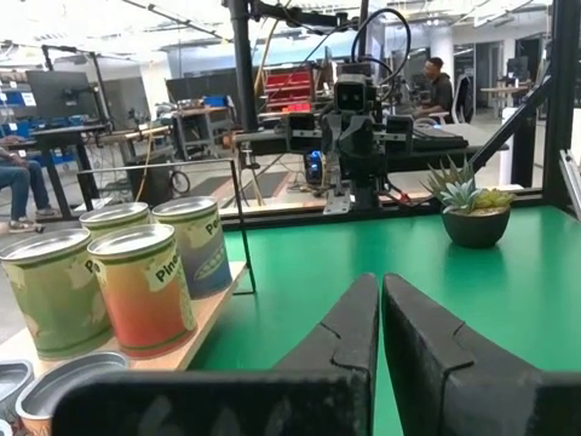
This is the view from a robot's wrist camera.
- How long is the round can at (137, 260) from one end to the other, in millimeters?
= 113
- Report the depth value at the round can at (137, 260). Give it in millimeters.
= 308
